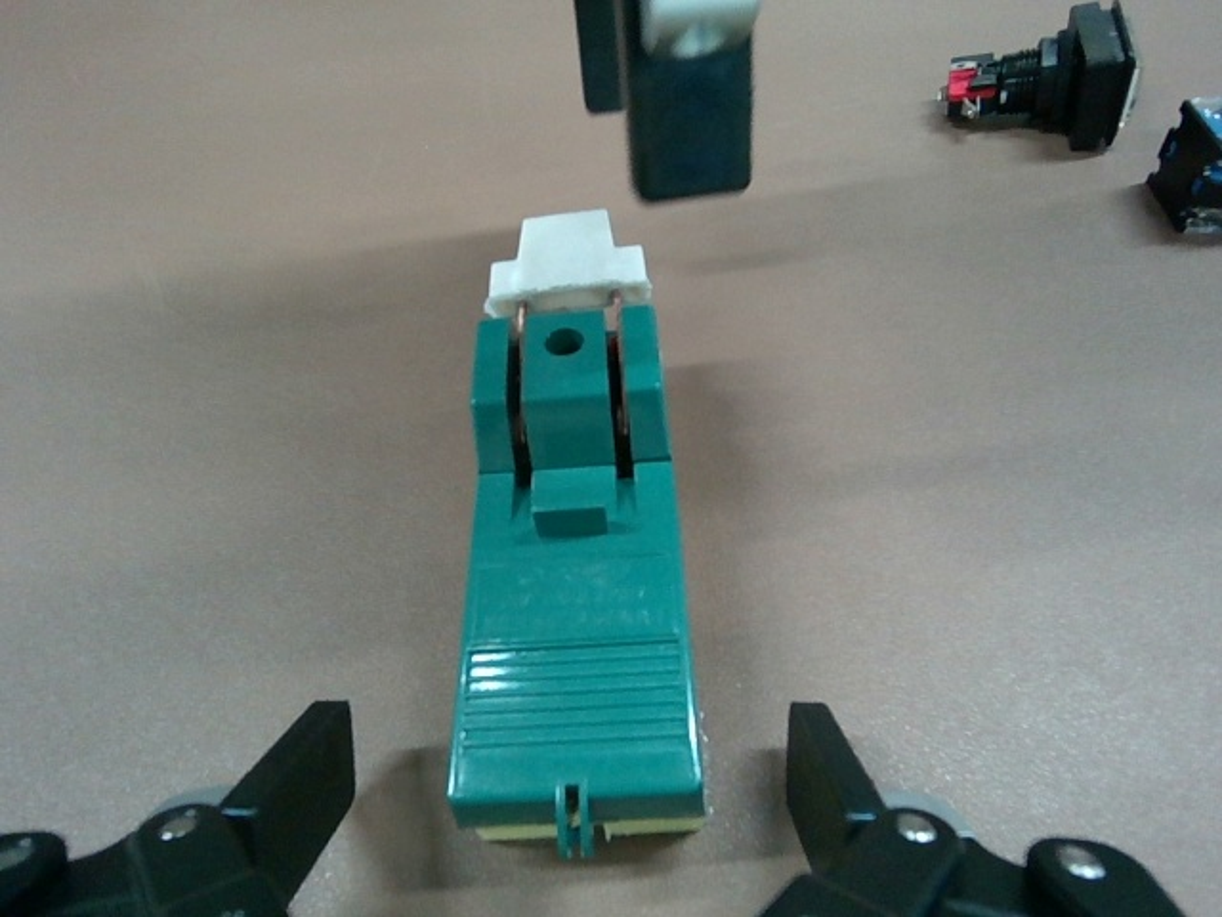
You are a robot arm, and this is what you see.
Give me the range from the camera to the dark green block. -> around 13.4 cm
how wide is the dark green block, more than 1.9 cm? Yes or no? -> yes
